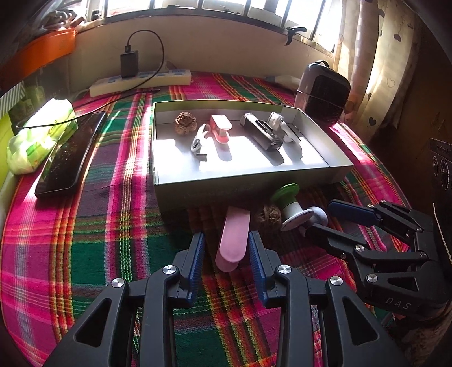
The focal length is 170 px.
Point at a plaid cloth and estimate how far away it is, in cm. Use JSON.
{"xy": [82, 223], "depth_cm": 11.7}
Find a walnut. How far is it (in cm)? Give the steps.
Location: (186, 125)
Endpoints: (174, 125), (196, 120)
Size in pixels = √((196 - 174)² + (125 - 120)²) = 23 px
Real size ≈ 2.6 cm
Distance = focal length × real size / size in pixels = 170 × 2.6 / 23 = 19.2 cm
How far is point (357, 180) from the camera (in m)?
0.233
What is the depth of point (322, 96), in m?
0.269
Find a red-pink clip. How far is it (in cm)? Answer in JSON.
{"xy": [220, 124], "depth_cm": 19.8}
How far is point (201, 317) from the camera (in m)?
0.097
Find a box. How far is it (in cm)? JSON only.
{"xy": [245, 180], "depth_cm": 13.8}
